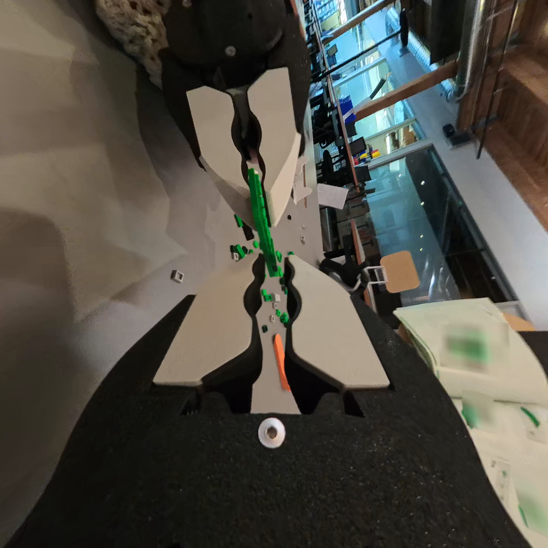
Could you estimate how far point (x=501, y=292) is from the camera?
129.1 inches
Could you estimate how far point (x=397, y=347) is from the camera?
2.9 inches
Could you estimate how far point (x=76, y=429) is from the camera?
2.1 inches
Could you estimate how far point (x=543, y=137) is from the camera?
135.5 inches
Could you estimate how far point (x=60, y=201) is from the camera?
4.8 inches
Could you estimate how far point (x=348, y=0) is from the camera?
192.3 inches
